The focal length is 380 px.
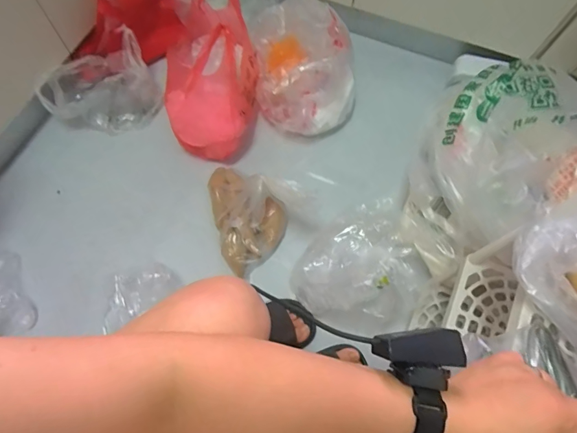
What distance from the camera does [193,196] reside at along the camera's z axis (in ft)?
3.55

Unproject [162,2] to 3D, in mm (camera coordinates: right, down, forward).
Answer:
(-338, -572, 1002)

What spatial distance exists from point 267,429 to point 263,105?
0.83m

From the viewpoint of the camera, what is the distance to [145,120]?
1.02 m

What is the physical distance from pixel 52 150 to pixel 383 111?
36.73 inches

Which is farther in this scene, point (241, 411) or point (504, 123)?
point (504, 123)

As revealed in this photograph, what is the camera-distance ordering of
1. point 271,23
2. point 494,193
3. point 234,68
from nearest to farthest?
point 494,193, point 234,68, point 271,23

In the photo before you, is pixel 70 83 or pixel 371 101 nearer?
pixel 70 83

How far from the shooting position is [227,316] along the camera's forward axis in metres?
0.35

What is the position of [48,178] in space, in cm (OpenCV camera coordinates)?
(-63.1, -10.0, 96.0)

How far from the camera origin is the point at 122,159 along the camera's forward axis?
101.9 centimetres

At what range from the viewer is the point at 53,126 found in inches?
38.24

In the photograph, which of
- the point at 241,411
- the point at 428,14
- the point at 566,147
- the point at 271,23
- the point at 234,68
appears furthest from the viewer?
the point at 428,14

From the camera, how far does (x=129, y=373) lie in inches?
9.74

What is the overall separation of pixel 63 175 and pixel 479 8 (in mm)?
1206

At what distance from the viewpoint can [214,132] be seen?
33.97 inches

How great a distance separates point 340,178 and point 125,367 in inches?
38.59

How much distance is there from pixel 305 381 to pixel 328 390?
0.02 metres

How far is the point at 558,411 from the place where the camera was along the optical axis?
1.013ft

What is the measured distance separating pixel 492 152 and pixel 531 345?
0.29m

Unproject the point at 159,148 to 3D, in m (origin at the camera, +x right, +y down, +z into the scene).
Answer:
(-0.365, -0.193, 1.053)

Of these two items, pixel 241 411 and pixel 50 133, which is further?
pixel 50 133

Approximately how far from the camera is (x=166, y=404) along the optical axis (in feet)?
0.84
